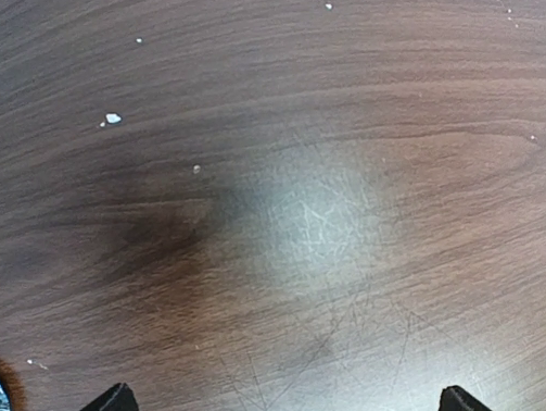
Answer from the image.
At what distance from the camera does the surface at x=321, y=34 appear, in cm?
19.1 centimeters
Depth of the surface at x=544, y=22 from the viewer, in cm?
20.9 centimeters
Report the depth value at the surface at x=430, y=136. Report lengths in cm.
18.9 centimeters
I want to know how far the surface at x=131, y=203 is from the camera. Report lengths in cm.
17.4 centimeters
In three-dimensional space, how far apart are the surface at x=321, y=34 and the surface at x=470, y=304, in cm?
17.5 centimeters
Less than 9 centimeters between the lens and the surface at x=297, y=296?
No
